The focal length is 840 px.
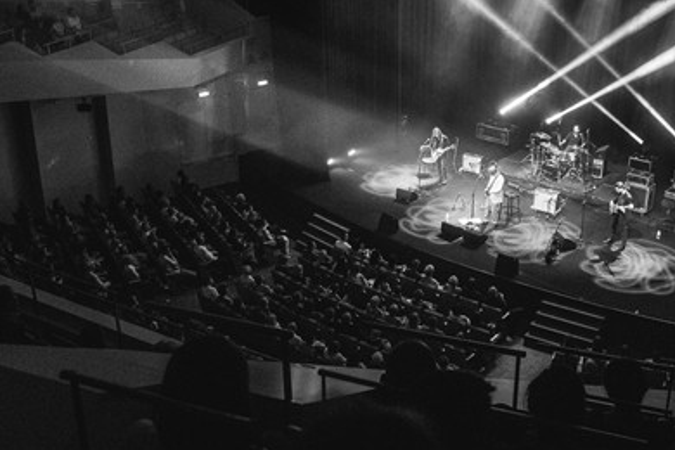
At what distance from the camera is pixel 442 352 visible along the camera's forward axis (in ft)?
30.9

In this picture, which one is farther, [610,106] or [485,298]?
[610,106]

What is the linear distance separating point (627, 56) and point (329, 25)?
6.09m

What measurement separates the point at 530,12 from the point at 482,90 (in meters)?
2.09

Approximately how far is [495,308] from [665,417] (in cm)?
688

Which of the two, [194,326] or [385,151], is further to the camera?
[385,151]

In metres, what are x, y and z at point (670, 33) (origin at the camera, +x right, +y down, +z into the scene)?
(6.49, -3.73, 16.29)

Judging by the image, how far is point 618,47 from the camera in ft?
56.1

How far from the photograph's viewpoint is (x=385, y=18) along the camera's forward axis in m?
17.3

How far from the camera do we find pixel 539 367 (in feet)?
37.8

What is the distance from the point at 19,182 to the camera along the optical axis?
700 inches

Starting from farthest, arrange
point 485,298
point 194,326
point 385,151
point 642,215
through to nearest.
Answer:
1. point 385,151
2. point 642,215
3. point 485,298
4. point 194,326

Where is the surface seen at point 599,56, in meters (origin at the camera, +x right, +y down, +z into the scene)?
(5.45, -3.52, 17.39)

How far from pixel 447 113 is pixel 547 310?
25.1 feet

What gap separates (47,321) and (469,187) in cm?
1110

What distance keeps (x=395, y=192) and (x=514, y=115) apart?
153 inches

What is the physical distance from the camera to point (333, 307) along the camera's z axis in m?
11.0

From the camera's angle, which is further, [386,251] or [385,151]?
[385,151]

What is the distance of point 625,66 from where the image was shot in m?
17.1

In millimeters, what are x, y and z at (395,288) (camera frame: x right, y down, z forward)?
(880, 954, 12806)

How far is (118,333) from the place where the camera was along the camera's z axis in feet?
22.3

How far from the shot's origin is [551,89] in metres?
18.3

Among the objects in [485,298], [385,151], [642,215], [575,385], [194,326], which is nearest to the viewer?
[575,385]
